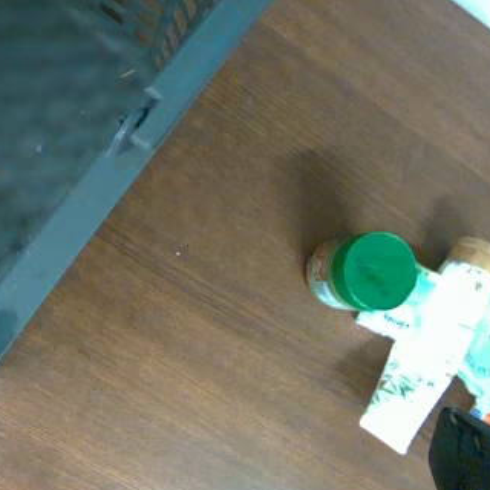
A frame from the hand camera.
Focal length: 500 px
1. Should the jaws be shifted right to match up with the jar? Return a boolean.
true
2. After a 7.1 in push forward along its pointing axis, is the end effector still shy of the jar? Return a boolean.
true
